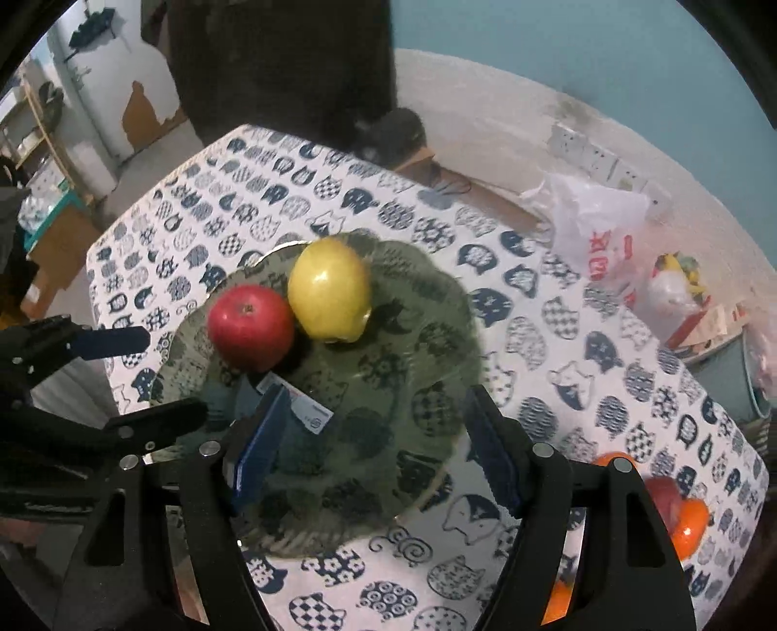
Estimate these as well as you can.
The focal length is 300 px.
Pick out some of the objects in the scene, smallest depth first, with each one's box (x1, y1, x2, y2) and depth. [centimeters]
- red apple: [207, 284, 294, 372]; 20.3 cm
- green glass plate: [152, 233, 481, 556]; 20.5 cm
- white plastic bag: [519, 173, 650, 294]; 46.9 cm
- white power strip: [548, 122, 672, 218]; 48.0 cm
- cardboard box: [395, 147, 538, 233]; 82.7 cm

